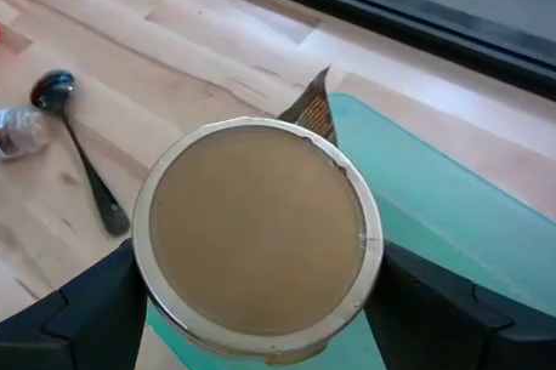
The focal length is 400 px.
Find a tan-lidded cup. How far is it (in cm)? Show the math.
Location: (259, 229)
Edge pixels: (134, 214), (379, 263)
Span in the image = sqrt((379 - 134)^2 + (263 - 214)^2) = 250 px
True span ≈ 5.7 cm
Depth = focal length * true span / span in the image = 400 * 5.7 / 250 = 9.1 cm
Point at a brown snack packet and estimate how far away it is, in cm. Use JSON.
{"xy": [307, 113], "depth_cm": 21.9}
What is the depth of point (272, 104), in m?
0.34
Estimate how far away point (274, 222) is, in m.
0.09
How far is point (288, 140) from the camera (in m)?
0.10
